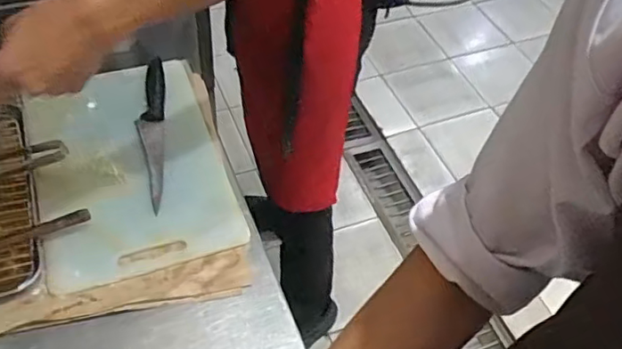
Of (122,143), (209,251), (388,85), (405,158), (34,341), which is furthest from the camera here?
(388,85)

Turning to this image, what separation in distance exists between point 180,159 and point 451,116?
1.498 m

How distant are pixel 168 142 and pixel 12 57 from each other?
294mm

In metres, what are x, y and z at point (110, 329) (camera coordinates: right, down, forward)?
(-0.209, 0.163, 0.610)

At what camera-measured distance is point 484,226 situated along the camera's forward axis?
0.395 m

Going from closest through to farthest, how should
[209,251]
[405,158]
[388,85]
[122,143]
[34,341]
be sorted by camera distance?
[34,341] → [209,251] → [122,143] → [405,158] → [388,85]

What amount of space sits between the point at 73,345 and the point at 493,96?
1857mm

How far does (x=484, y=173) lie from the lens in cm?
40.2

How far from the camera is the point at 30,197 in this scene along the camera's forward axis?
704 millimetres

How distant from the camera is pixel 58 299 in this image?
62.5cm

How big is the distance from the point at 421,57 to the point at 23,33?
6.450 feet

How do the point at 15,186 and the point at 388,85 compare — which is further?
the point at 388,85

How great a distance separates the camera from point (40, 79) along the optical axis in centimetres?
51.1

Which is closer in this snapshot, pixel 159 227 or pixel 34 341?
pixel 34 341

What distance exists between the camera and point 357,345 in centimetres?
44.3

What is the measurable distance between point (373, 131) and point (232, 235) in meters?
1.345

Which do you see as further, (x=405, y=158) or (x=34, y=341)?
(x=405, y=158)

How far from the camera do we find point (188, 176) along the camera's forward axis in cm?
74.7

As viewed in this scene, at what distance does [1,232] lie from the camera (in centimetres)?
65.8

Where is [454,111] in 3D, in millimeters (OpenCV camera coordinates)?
(514, -224, 2084)

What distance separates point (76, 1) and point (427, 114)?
1.694 metres

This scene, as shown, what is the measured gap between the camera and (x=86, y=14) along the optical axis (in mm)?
506

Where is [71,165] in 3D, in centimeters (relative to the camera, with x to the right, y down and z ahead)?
(-29.6, -1.2, 72.3)
